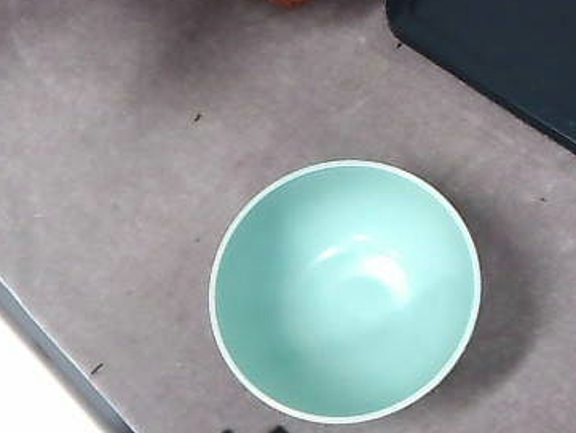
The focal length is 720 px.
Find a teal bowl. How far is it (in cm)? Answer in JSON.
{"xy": [345, 286], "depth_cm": 37.1}
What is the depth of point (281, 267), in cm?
36.5
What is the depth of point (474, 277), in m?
0.30
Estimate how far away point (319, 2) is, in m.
0.43
